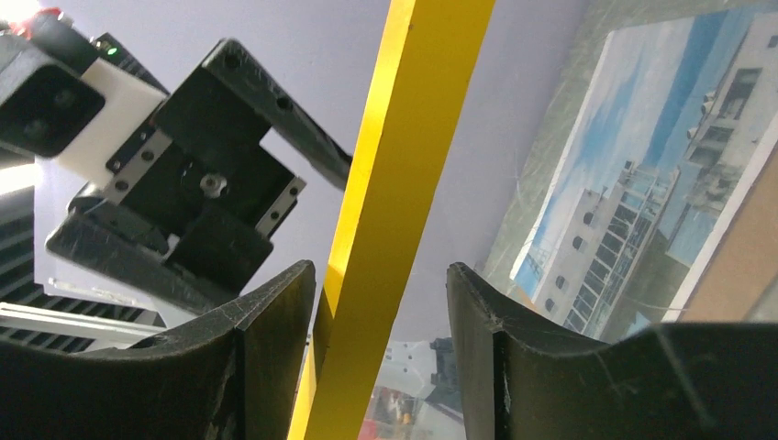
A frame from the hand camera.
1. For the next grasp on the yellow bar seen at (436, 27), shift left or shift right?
Right.
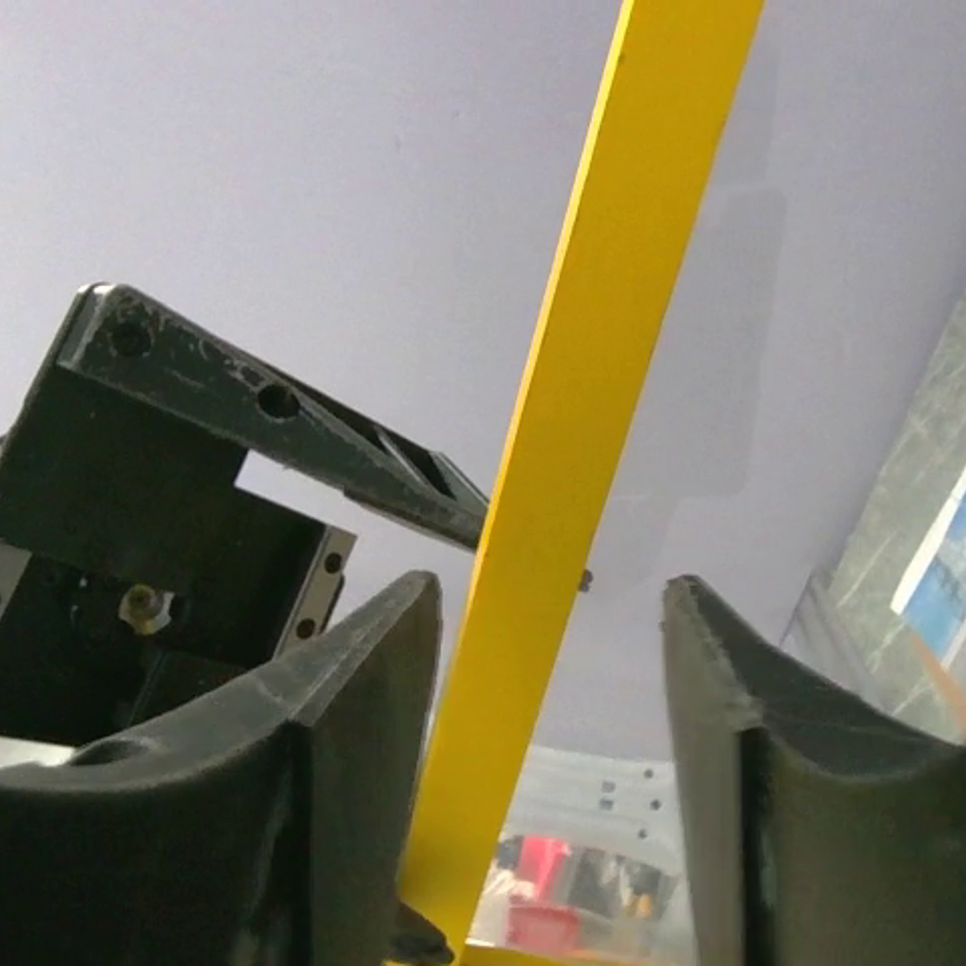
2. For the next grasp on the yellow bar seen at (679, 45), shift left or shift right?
Right.
